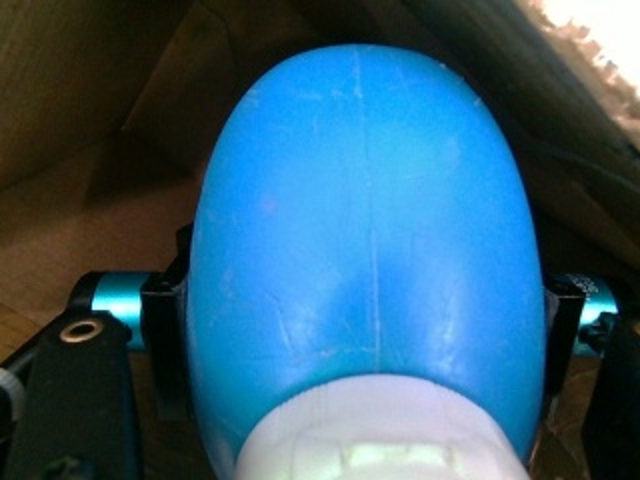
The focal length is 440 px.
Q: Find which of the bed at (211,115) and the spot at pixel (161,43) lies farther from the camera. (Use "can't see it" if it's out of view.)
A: can't see it
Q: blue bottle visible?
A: yes
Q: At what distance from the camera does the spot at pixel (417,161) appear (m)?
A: 0.077 metres
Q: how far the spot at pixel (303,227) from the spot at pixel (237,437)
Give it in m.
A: 0.036 metres
